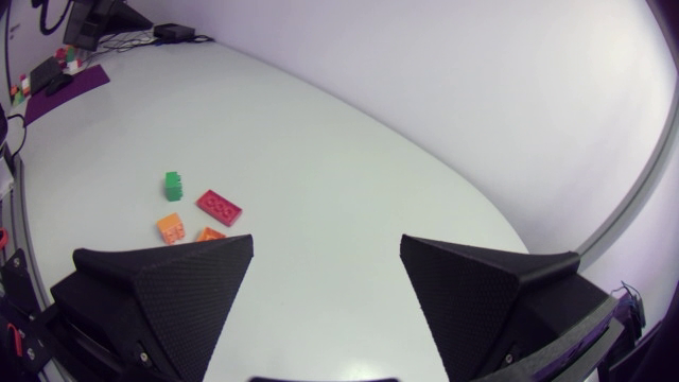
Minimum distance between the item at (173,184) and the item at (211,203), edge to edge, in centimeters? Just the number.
2.5

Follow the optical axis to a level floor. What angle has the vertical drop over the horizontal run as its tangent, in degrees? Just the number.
41

